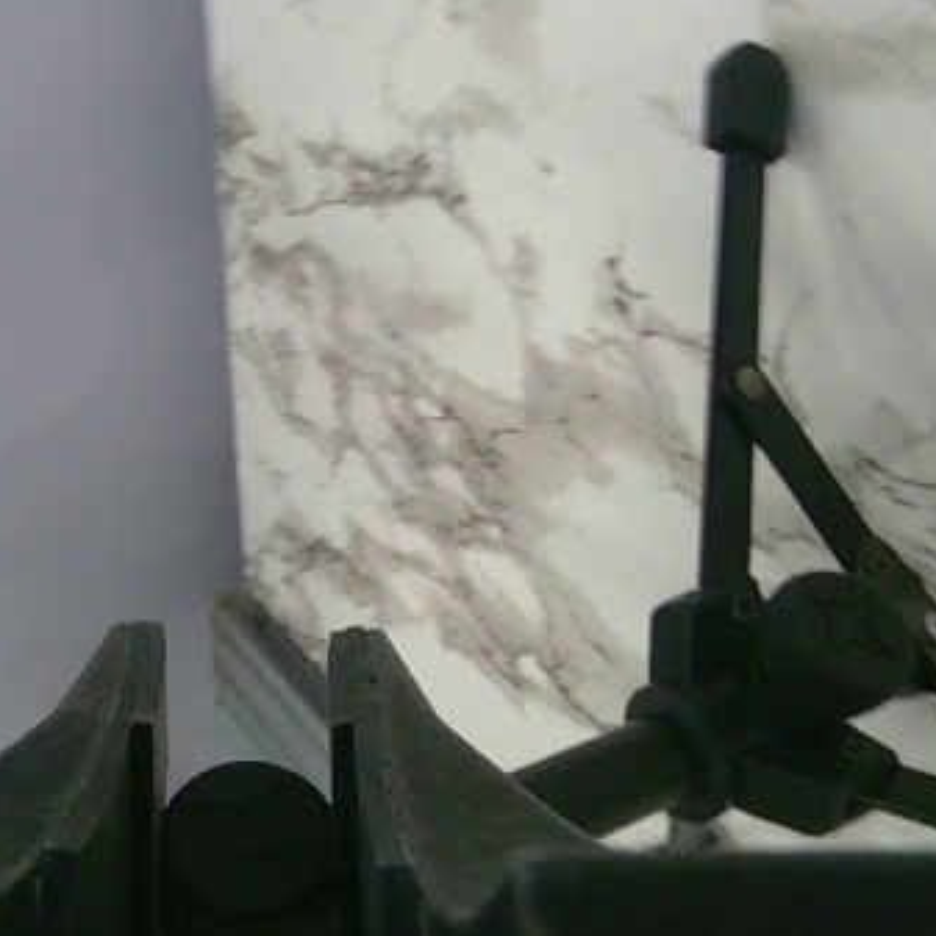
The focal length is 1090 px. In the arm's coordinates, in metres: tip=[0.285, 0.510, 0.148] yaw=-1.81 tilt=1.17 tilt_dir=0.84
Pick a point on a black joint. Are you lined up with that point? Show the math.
Black joint: at (751, 81)
Where the gripper would land if it went straight down: (923, 484)
Error right in the picture ≈ -0.043 m
Error up in the picture ≈ 0.069 m
Picture right, in the arm's axes = (cos(yaw), sin(yaw)) = (cos(-1.81), sin(-1.81)) = (-0.237, -0.972)
Picture up, in the arm's axes = (-sin(yaw), cos(yaw)) = (0.972, -0.237)
Move = error right · picture right + error up · picture up = -0.043 · (-0.237, -0.972) + 0.069 · (0.972, -0.237) = (0.077, 0.025) m
Target = tip + move = (0.285, 0.510) + (0.077, 0.025) = (0.362, 0.535) m
Distance to move = √(0.077² + 0.025²) = 0.081 m
Lined up (within 0.02 m)? 0.081 ≥ 0.02, so no
